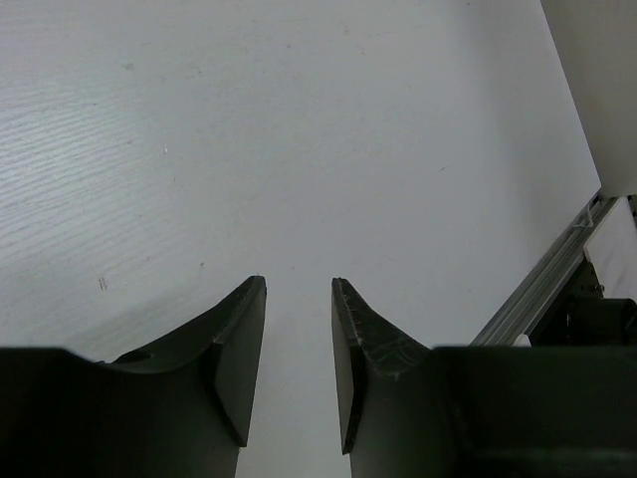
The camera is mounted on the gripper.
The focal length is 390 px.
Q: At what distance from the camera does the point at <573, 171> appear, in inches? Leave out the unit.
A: 21.2
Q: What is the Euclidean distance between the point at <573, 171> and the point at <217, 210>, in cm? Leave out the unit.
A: 52.4
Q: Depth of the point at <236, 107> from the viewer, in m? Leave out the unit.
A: 0.254
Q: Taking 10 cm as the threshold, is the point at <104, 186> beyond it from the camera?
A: yes
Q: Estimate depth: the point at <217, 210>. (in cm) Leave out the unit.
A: 24.0
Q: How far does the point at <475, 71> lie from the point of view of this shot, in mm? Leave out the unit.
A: 421
